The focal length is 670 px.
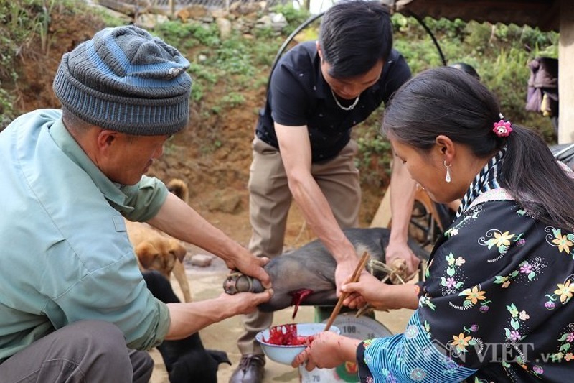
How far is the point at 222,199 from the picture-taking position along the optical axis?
28.4ft

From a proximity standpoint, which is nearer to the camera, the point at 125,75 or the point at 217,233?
the point at 125,75

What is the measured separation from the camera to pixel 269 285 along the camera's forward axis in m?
3.27

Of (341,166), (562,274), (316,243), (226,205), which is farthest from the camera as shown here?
(226,205)

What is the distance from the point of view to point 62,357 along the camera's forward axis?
2.13 metres

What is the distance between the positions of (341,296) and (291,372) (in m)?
1.23

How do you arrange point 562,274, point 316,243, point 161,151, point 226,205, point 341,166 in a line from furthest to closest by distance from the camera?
point 226,205 → point 341,166 → point 316,243 → point 161,151 → point 562,274

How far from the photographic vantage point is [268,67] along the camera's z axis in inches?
373

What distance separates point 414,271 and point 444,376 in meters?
1.37

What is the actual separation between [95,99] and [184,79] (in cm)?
34

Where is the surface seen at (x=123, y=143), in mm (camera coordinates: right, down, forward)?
(-561, -165, 2295)

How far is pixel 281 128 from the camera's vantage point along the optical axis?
3748mm

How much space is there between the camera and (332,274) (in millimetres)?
3459

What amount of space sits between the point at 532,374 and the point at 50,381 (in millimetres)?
1512

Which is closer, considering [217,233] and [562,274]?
[562,274]

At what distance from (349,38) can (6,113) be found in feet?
14.9

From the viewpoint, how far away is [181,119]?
2.36m

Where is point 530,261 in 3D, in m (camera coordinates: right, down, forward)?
(0.73, 0.21, 2.00)

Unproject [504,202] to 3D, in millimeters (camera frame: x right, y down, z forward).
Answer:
(672, 36, 2066)

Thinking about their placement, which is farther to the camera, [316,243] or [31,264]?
[316,243]

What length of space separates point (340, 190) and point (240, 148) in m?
4.54

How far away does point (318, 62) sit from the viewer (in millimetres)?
3830

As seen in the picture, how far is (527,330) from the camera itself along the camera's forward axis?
200 centimetres
